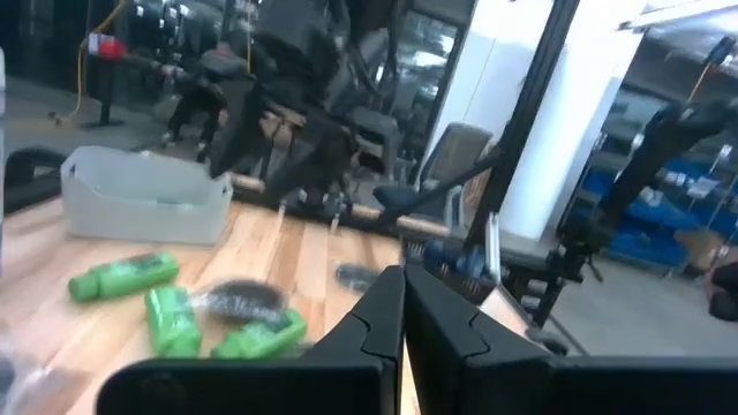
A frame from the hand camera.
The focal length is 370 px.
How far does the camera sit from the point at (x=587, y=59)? Approximately 3486 millimeters.
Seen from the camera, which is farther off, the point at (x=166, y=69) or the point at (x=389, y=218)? The point at (x=166, y=69).
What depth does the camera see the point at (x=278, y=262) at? Approximately 549 millimeters.
